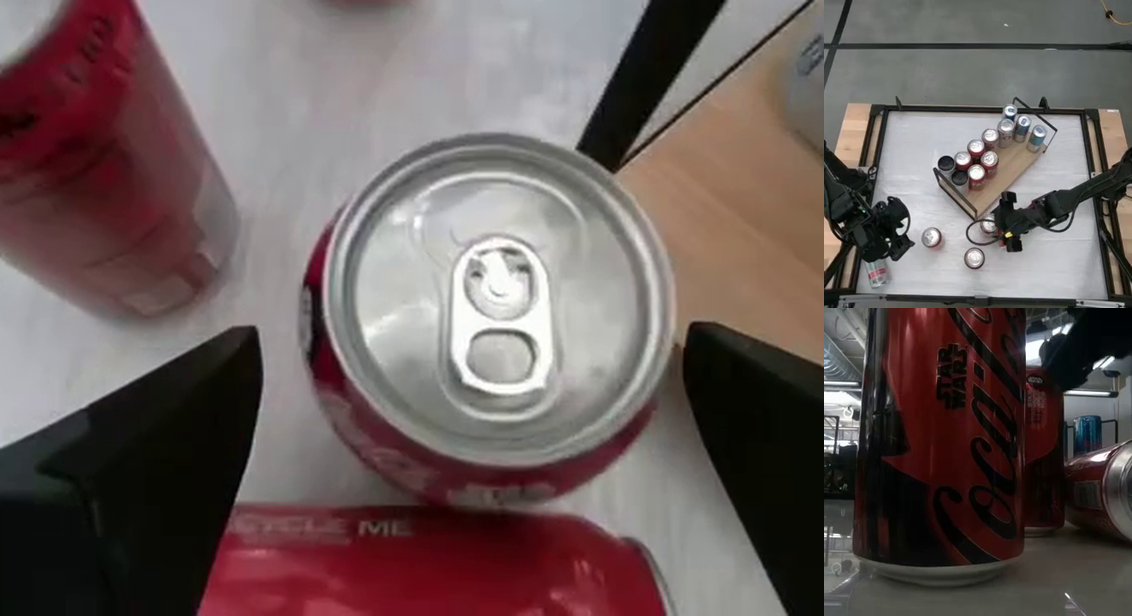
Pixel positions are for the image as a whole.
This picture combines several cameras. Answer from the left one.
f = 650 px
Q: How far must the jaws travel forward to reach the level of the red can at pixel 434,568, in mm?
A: Around 13 millimeters to go.
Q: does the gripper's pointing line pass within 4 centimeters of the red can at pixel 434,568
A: No.
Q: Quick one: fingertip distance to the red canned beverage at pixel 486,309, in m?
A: The fingertips are 0.016 meters from the red canned beverage at pixel 486,309.
